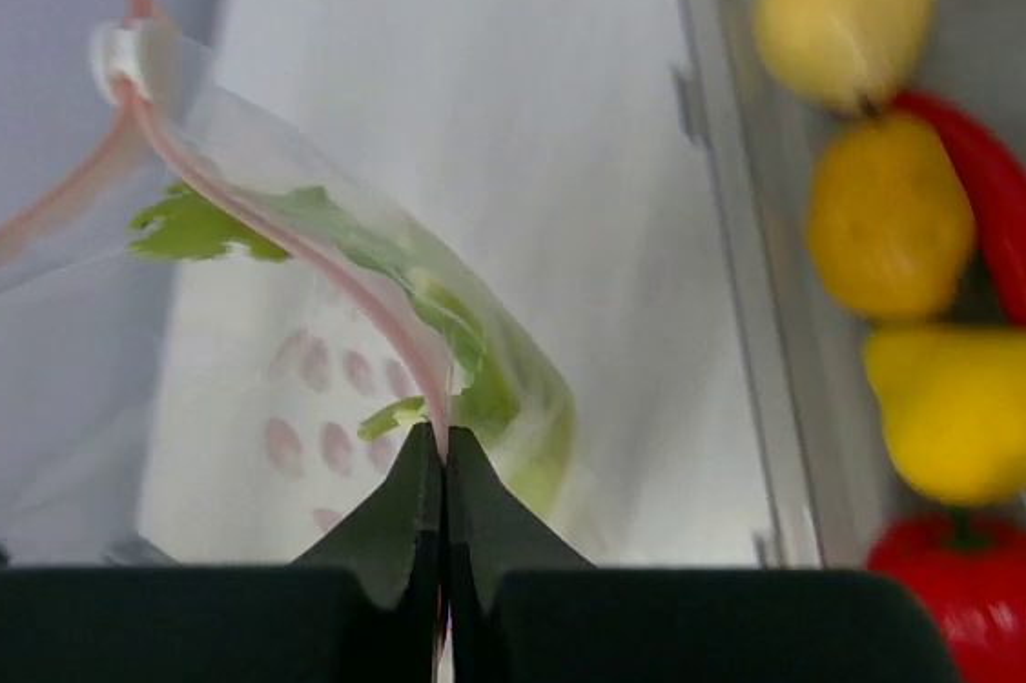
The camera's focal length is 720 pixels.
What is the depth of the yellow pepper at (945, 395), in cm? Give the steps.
Physical size ≈ 7.4 cm
Opposite edges: (945, 325), (945, 503)
Size in pixels = 503 - 325 = 178 px
Distance from the camera = focal length · physical size / size in pixels = 720 · 7.4 / 178 = 29.9 cm
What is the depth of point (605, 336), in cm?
43.6
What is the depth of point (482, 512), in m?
0.096
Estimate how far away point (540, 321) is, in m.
0.462
